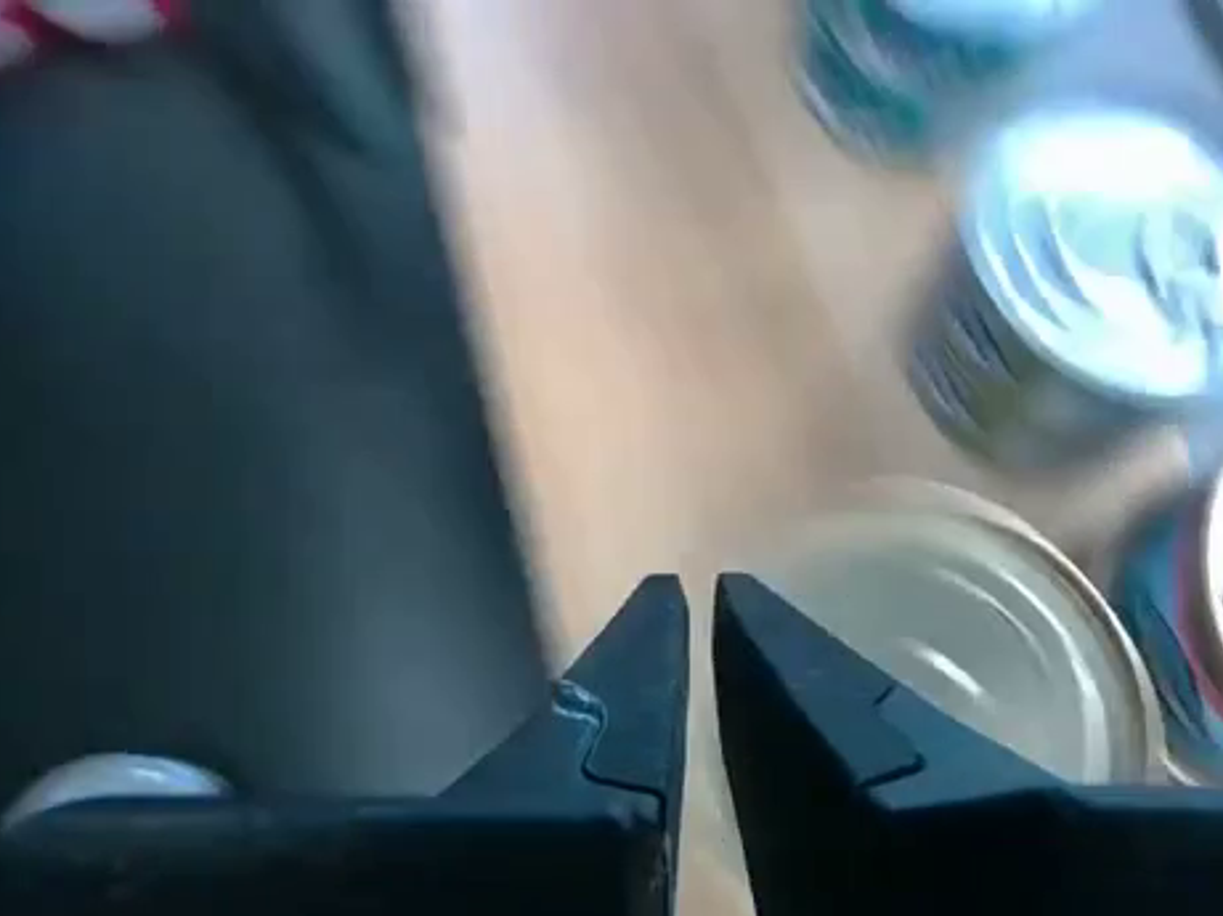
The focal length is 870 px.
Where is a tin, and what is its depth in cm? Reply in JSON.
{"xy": [1134, 269], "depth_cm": 20.8}
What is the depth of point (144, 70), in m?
0.496
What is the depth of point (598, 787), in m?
0.059
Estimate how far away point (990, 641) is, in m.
0.184
